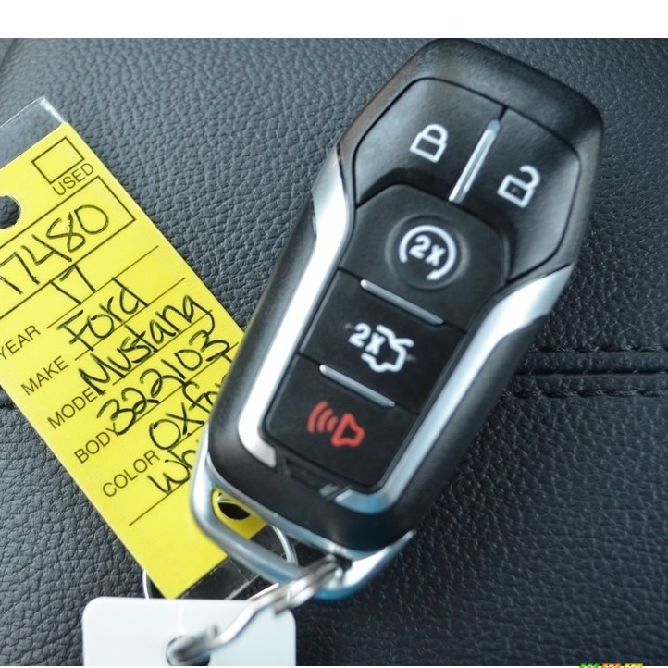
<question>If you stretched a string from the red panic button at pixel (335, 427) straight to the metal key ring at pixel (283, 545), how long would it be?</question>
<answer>1.1 inches</answer>
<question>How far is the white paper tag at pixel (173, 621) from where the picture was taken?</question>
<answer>7.9 inches</answer>
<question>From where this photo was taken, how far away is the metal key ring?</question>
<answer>8.0 inches</answer>
